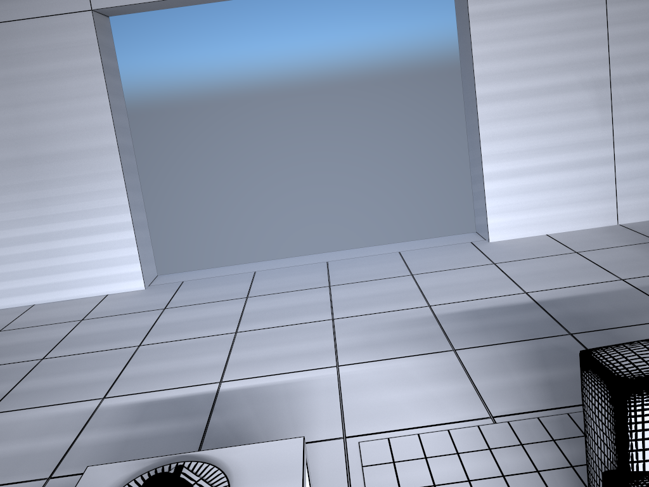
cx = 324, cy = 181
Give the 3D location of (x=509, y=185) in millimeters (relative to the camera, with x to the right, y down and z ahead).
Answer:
(1495, 33, 4504)

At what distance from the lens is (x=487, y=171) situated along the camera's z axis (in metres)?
4.48

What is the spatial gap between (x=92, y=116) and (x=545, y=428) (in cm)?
374

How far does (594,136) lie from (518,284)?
1611 millimetres

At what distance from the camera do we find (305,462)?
1.57 m

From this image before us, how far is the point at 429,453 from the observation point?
6.88 ft

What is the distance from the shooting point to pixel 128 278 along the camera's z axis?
4545mm

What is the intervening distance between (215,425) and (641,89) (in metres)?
3.99

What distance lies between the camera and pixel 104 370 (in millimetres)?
3181

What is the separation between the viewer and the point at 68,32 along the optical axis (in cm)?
424

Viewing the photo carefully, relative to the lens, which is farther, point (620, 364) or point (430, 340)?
point (430, 340)

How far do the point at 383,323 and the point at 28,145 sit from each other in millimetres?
3074

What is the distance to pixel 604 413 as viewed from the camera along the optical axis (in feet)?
4.96

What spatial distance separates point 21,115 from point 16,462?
277 centimetres

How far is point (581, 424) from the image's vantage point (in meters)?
2.14

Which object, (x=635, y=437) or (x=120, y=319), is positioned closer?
(x=635, y=437)

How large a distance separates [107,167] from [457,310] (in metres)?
2.86

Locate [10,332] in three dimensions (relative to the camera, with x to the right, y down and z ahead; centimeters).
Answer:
(-224, 108, 399)

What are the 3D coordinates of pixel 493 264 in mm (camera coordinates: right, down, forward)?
(1221, 603, 4039)

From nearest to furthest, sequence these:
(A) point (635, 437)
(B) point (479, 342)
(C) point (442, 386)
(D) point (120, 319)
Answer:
(A) point (635, 437)
(C) point (442, 386)
(B) point (479, 342)
(D) point (120, 319)

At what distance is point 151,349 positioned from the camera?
3370mm

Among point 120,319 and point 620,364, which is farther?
point 120,319

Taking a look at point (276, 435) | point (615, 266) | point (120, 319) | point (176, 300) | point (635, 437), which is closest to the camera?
point (635, 437)
